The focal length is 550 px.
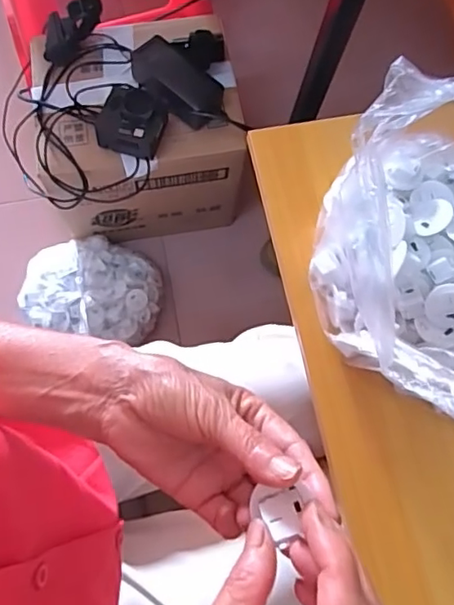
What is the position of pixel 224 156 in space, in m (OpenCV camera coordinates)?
(-0.006, -0.204, 0.724)

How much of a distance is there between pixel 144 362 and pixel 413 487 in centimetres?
24.2

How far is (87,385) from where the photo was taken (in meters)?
0.313

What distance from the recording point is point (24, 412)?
32.5cm

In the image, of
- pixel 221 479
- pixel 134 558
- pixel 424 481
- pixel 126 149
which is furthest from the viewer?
pixel 126 149

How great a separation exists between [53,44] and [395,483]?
0.638m

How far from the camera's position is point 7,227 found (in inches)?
38.54

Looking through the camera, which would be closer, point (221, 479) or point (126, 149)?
point (221, 479)

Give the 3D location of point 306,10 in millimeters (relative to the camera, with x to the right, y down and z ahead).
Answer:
(275, -1027, 1778)

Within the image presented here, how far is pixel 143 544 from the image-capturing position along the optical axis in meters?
0.523

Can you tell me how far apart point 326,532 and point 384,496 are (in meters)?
0.226

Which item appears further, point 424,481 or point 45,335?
point 424,481

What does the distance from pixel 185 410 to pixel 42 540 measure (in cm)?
13.1

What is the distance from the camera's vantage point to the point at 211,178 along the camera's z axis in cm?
78.6

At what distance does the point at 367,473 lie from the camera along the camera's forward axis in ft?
1.494

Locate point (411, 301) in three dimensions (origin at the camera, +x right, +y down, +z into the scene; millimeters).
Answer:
(130, -6, 410)

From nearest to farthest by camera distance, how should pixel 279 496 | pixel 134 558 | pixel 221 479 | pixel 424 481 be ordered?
pixel 279 496, pixel 221 479, pixel 424 481, pixel 134 558

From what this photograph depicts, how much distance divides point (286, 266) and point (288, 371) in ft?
0.302

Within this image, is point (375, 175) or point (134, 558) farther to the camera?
point (134, 558)

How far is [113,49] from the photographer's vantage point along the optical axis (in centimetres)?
72.4

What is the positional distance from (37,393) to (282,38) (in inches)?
74.98

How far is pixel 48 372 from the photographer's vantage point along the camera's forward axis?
320 mm

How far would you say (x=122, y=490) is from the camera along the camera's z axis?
0.541 metres
